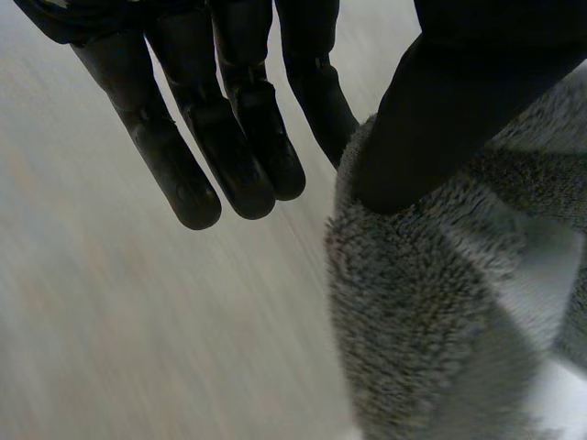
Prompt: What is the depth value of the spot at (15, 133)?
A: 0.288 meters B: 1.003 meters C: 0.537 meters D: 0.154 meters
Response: C

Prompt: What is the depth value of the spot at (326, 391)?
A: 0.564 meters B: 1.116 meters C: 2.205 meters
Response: A

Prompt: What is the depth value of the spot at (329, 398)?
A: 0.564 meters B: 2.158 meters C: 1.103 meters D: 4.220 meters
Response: A

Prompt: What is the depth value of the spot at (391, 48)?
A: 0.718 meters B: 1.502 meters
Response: A

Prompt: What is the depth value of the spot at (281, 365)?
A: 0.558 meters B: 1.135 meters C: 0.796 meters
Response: A

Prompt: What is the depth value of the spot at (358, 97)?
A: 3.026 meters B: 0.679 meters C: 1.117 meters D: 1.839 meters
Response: B

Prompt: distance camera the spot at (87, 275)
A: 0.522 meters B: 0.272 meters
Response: A

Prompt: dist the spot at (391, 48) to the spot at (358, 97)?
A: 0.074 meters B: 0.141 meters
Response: B

